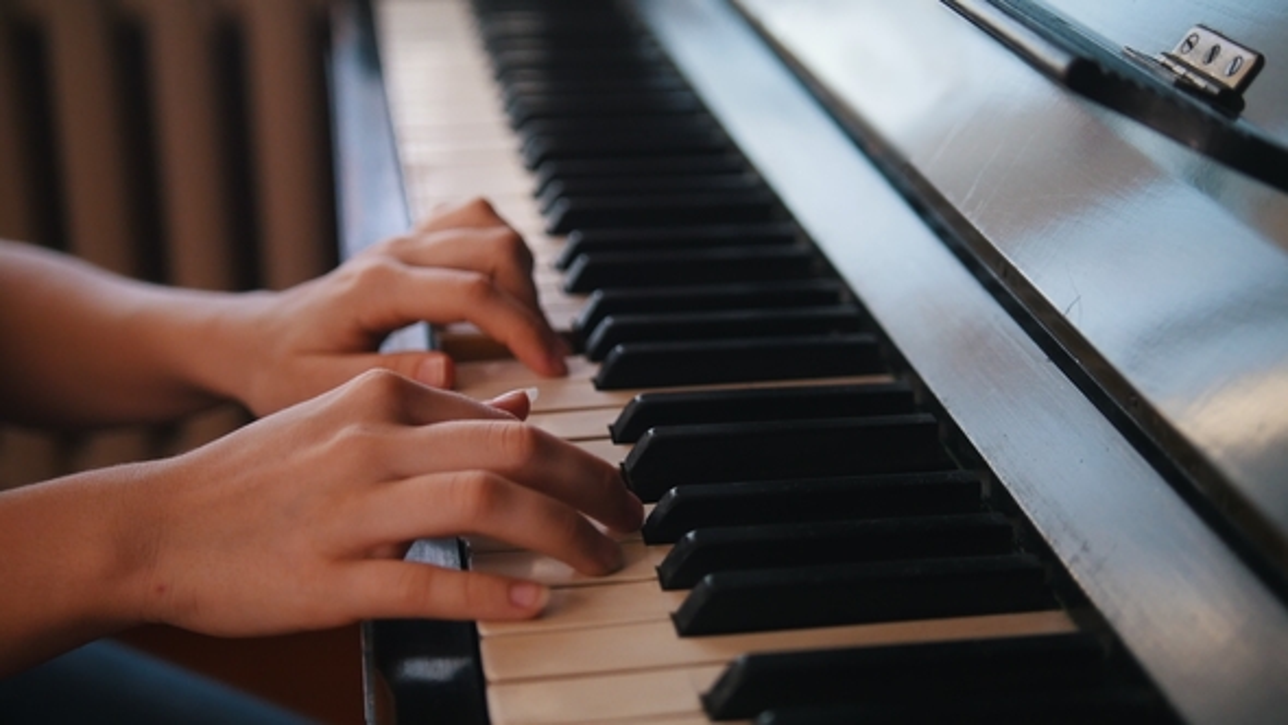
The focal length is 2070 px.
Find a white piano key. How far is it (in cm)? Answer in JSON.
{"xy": [723, 647], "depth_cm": 49.5}
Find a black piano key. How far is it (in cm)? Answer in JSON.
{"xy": [861, 595], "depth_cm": 50.4}
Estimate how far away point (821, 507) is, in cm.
54.3
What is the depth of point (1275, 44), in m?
0.518
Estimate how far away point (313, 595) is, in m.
0.516
